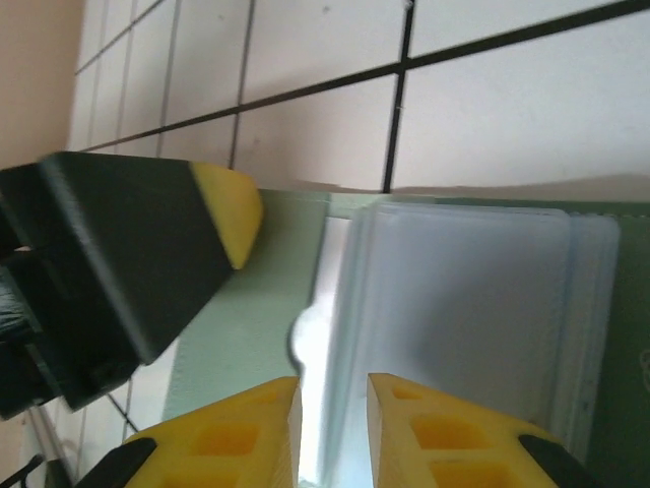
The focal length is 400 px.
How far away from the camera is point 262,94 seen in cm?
18.5

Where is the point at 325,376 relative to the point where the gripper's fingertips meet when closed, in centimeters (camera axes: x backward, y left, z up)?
(-4.4, 0.2, -0.9)

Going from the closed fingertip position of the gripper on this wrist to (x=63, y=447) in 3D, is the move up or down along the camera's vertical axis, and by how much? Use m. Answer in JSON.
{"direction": "down", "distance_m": 0.165}

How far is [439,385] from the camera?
0.105 m

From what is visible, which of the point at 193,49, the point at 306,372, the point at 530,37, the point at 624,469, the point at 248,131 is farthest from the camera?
the point at 193,49

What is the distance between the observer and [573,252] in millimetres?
87

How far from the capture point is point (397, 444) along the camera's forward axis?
2.40 inches

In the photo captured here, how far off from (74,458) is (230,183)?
37.3 centimetres

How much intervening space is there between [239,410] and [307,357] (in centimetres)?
7.5

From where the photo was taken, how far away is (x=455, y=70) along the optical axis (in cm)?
11.4

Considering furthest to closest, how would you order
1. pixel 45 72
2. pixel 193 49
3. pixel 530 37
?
pixel 45 72, pixel 193 49, pixel 530 37

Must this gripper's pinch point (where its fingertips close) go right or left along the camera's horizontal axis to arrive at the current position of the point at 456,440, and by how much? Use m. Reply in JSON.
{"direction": "right", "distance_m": 0.021}

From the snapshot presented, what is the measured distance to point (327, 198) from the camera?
5.66 inches

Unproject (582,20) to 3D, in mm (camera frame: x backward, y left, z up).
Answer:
(-91, -59, 52)

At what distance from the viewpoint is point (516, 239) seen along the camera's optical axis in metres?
0.094

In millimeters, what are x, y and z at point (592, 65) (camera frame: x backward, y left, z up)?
(-89, -60, 41)

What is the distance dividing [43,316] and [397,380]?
0.287 feet

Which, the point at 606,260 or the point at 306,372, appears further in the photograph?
the point at 306,372

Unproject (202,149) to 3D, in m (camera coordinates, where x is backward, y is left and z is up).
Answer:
(-0.225, 0.068, 0.055)

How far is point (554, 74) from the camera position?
3.72 inches

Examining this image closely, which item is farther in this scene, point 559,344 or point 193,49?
point 193,49

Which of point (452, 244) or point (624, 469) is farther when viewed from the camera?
point (452, 244)

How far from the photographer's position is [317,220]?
148 millimetres

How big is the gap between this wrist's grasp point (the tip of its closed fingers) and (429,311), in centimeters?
3.5

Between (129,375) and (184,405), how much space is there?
108mm

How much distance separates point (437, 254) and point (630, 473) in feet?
0.197
